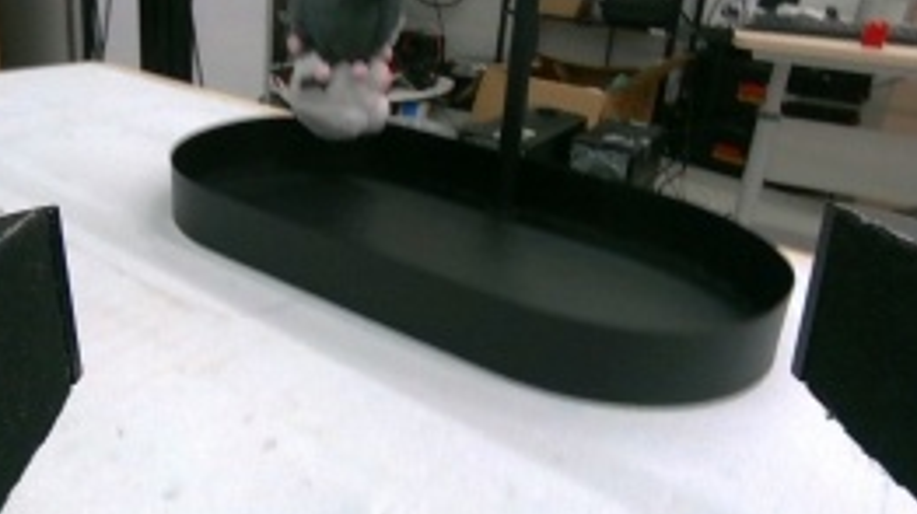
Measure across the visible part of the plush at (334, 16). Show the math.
Real size ≈ 5.9 cm
Edge pixels: (287, 13), (399, 22)
Size in the image = √((399 − 287)² + (22 − 13)²) = 112 px
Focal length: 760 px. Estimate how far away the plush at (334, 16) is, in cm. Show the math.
Distance from the camera = focal length × real size / size in the image = 760 × 5.9 / 112 = 40.0 cm
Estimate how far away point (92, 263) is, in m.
0.328
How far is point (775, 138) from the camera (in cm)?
164.9
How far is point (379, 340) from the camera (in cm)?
28.3
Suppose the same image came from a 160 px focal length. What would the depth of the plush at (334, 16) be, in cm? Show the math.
Distance from the camera = focal length × real size / size in the image = 160 × 5.9 / 112 = 8.4 cm
